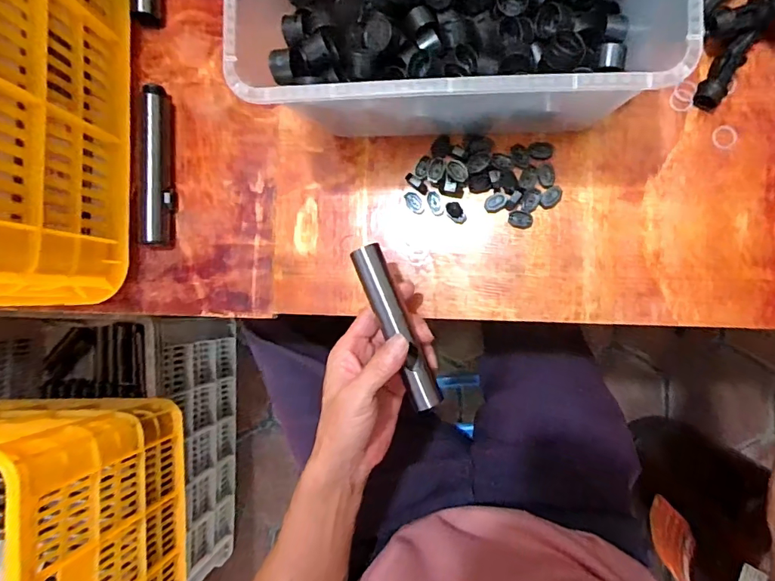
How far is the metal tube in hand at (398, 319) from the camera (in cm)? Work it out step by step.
Edge pixels: (362, 246), (432, 410)
Real size ≈ 14.7 cm
Size in the image = √((432 - 362)² + (410 - 246)²) = 178 px
Focal length ≈ 470 px
Distance from the camera = focal length · real size / size in the image = 470 · 14.7 / 178 = 38.8 cm
